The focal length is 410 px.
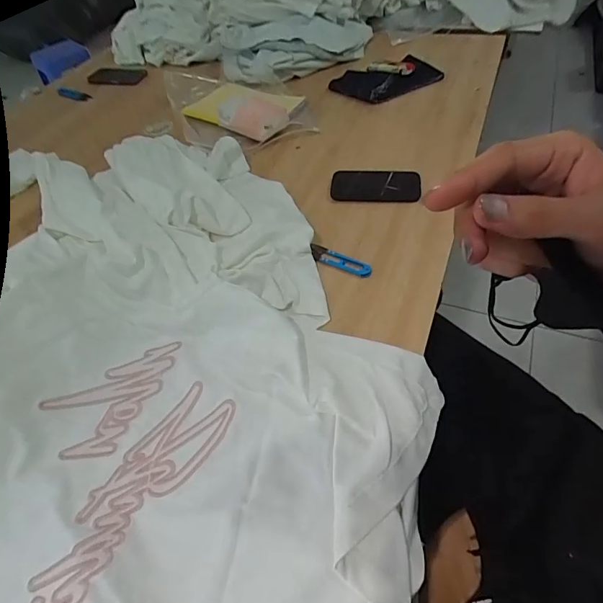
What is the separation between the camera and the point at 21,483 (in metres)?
0.435

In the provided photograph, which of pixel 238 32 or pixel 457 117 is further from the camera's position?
pixel 238 32

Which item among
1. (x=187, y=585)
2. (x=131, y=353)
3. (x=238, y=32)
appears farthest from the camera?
(x=238, y=32)

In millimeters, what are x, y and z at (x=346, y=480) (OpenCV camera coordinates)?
(46, 179, 407)

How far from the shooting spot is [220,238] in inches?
25.60

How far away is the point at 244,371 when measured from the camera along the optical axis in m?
0.498

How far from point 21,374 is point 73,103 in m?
1.033

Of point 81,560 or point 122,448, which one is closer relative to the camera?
point 81,560

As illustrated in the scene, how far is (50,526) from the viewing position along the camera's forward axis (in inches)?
16.46

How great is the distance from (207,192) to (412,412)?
462 mm

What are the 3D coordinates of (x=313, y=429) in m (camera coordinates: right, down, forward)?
(0.013, 0.143, 0.455)

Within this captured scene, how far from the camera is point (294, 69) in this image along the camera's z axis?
1047 millimetres

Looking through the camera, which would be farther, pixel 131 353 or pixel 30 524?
pixel 131 353

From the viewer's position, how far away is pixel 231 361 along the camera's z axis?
20.15 inches

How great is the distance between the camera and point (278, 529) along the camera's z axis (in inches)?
15.66

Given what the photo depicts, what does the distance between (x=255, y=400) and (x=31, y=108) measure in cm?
124.0

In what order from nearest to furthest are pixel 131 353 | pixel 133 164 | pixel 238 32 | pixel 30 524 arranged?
1. pixel 30 524
2. pixel 131 353
3. pixel 133 164
4. pixel 238 32

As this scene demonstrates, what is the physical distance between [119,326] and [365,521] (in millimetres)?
393

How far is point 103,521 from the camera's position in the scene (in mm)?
415

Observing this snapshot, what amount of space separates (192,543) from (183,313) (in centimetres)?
28.4

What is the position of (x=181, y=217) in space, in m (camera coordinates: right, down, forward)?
(-0.184, -0.128, 0.623)

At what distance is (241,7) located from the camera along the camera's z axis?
43.74 inches

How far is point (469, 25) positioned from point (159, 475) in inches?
52.29
